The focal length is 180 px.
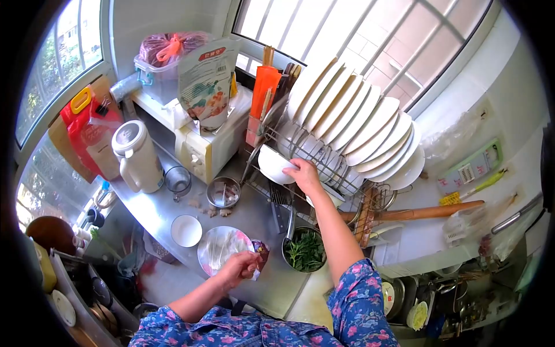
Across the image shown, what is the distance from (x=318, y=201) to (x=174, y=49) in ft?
1.866

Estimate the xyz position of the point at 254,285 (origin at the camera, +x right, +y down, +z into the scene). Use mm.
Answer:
(-124, 480, 605)

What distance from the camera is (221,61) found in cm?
35.2

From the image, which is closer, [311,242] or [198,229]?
[198,229]

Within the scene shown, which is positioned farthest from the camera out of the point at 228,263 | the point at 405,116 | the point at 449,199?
the point at 449,199

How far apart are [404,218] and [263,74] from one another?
636mm

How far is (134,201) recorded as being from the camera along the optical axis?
0.567m

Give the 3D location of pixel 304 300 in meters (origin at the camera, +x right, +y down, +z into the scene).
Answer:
(0.076, 0.511, 0.547)

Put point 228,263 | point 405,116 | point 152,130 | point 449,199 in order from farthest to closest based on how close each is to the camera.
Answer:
point 152,130 > point 449,199 > point 228,263 > point 405,116

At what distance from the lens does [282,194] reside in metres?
0.700

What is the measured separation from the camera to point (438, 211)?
0.445m

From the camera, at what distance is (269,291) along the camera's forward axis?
1.896 feet

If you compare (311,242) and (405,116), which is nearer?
(405,116)

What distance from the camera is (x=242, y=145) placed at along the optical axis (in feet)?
2.388

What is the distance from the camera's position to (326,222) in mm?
363

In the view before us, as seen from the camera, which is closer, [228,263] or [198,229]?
[228,263]

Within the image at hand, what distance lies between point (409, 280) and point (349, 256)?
96.7 centimetres

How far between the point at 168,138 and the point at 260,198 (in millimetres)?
499

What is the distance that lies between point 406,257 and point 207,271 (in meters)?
0.796

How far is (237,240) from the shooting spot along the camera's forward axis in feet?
1.903

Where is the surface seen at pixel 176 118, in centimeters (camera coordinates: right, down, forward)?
(-29.6, -13.6, 41.0)

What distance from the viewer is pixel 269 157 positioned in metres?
0.509

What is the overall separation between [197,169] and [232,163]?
19.2 cm
